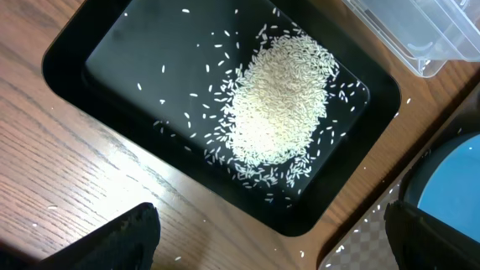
Q1. How big is the gap between the gripper tips and the large blue bowl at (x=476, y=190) (centimeters)? A rough figure will do.
A1. 37 cm

Q2. Relative to the gripper, how far over to the left or right is the black tray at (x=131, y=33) (centimeters)? A rough figure will do.
A2. left by 13 cm

Q3. remaining end effector advance to the black tray (centimeters)? A rough figure will do.
A3. 18 cm

Q4. you need to point at the black tray - up or down in your camera picture?
A4. up

